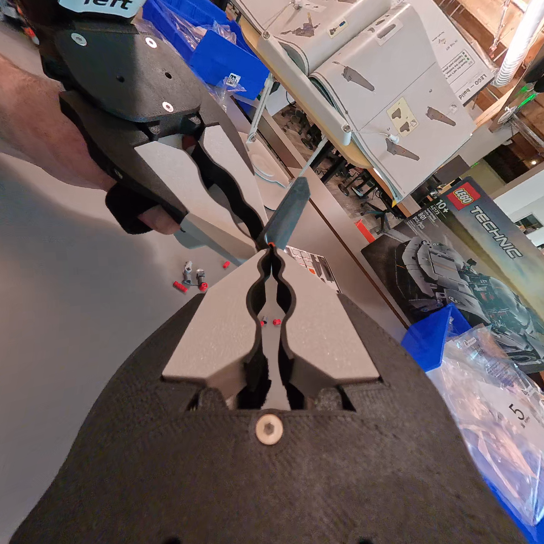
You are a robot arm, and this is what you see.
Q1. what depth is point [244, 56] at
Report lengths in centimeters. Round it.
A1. 57

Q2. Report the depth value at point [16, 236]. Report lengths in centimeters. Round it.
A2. 18

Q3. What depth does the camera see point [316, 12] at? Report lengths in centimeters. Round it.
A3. 36

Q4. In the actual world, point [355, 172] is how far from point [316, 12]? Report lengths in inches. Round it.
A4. 169

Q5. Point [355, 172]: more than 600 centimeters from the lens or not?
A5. No

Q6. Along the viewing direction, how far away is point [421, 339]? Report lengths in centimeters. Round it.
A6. 41

